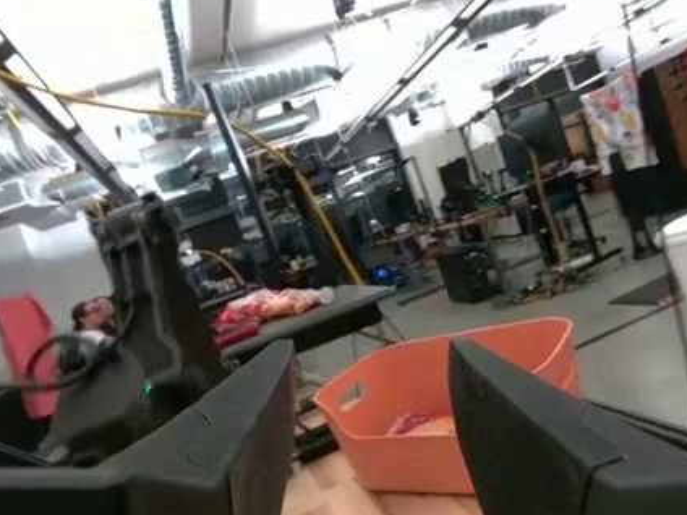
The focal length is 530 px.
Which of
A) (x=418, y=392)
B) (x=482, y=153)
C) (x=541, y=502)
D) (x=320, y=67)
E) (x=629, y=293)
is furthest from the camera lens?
(x=482, y=153)

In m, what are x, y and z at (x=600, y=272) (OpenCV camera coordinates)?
(2.195, 0.134, 4.537)

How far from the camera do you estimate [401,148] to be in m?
5.471

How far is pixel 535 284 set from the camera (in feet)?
14.607

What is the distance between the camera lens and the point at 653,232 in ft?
14.525

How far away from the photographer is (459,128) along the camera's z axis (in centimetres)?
541.3

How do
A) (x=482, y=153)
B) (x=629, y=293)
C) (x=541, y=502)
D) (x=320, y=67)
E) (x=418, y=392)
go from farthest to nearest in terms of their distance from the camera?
(x=482, y=153)
(x=320, y=67)
(x=629, y=293)
(x=418, y=392)
(x=541, y=502)

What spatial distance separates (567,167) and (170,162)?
358.2cm

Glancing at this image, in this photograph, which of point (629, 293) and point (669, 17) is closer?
point (629, 293)

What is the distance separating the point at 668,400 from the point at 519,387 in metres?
2.512

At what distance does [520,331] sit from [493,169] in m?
4.626

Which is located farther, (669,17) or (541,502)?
(669,17)

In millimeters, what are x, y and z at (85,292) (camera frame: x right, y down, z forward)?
(-2395, 324, 4766)

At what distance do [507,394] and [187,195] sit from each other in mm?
5137

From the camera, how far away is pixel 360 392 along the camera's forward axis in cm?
67.7

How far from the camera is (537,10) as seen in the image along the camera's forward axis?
4906 mm

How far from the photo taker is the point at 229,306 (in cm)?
126.6

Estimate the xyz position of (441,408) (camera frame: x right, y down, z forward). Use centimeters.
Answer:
(12.4, 19.2, 66.4)

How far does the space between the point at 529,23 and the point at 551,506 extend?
560.3cm

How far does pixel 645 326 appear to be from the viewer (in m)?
3.057

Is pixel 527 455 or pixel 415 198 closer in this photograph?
pixel 527 455

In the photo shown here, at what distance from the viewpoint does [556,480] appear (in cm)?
6.7

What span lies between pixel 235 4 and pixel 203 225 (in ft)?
6.841
